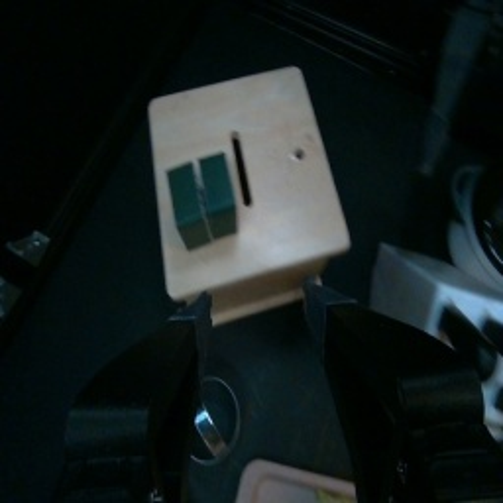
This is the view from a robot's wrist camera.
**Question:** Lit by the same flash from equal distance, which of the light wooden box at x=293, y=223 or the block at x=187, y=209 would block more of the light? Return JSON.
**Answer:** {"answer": "the light wooden box"}

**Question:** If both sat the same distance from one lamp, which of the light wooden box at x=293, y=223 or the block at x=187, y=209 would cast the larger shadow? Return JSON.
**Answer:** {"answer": "the light wooden box"}

